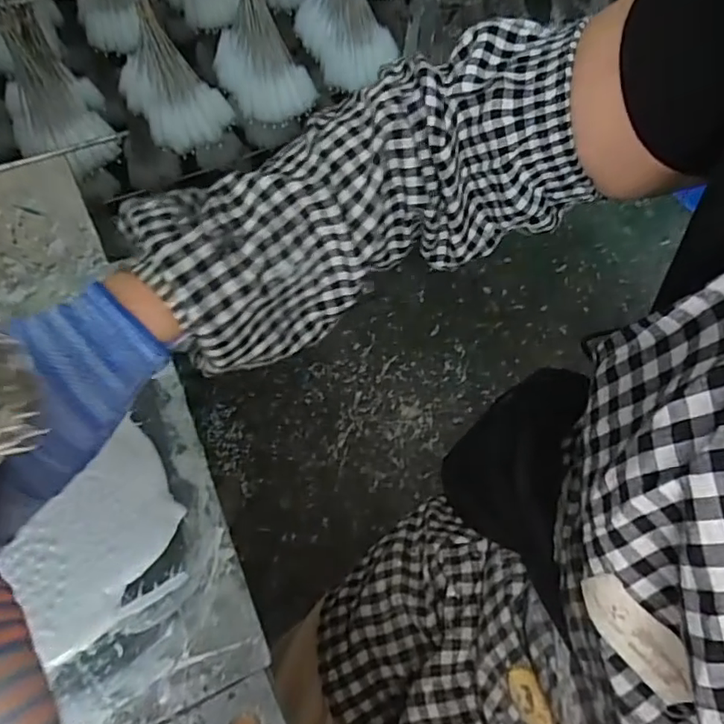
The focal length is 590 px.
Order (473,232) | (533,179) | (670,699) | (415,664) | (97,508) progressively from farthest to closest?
1. (415,664)
2. (97,508)
3. (473,232)
4. (533,179)
5. (670,699)

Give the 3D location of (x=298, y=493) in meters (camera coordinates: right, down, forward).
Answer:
(-0.121, 0.248, 1.120)

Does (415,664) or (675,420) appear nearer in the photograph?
(675,420)

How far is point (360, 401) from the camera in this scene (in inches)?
47.92

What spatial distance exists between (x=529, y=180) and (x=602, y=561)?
0.196m

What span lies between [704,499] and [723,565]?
0.023 m

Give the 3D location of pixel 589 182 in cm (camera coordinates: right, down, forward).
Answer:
(12.1, -9.6, 31.5)

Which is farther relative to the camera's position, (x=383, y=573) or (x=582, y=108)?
(x=383, y=573)

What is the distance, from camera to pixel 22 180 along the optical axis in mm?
540

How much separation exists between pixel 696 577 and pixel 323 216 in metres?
0.227

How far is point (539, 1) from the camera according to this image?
4.145 feet

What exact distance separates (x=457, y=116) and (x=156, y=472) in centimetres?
30.8

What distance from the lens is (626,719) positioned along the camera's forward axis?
0.943ft

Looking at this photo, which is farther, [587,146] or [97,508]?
[97,508]

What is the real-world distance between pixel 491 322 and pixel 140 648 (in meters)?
1.097

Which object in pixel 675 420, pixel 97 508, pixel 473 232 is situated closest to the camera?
pixel 675 420

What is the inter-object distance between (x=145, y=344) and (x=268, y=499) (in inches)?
34.90

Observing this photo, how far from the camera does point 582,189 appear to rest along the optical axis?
323 millimetres

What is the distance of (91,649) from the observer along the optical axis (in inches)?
14.25

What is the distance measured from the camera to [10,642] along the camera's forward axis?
0.185m

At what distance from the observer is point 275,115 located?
84.8 cm

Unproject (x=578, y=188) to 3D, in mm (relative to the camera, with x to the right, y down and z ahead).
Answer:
(117, -95, 321)

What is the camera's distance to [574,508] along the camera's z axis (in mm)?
404
